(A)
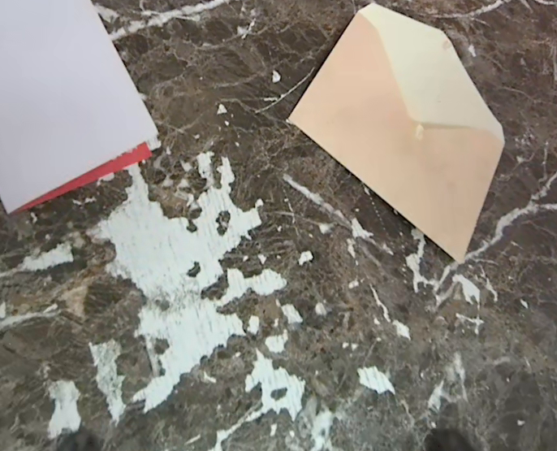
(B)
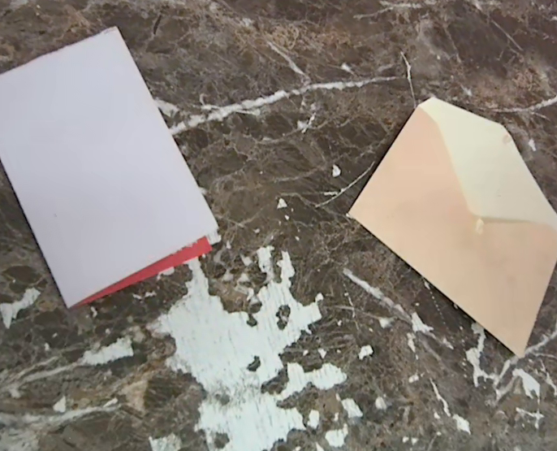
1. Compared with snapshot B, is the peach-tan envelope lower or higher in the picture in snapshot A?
higher
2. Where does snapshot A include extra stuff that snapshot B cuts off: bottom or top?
bottom
